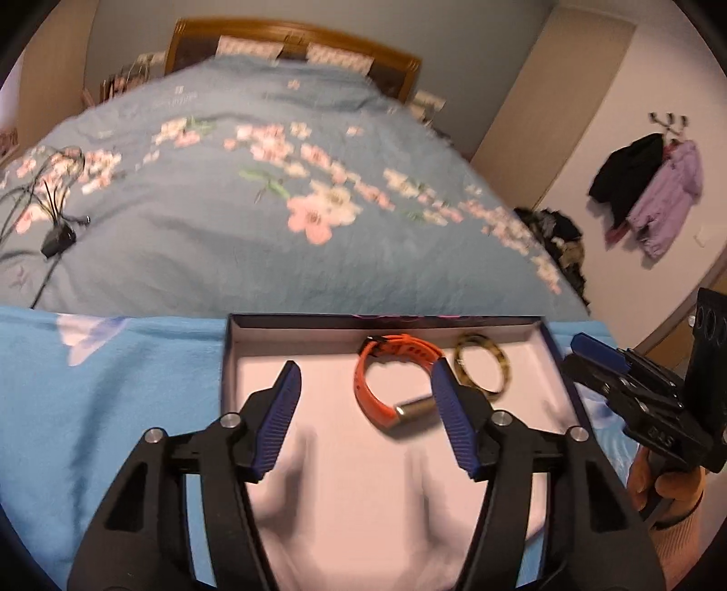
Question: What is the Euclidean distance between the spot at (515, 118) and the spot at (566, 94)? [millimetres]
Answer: 546

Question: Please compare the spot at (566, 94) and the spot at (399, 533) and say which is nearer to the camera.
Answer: spot at (399, 533)

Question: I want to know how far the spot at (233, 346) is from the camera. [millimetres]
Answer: 149

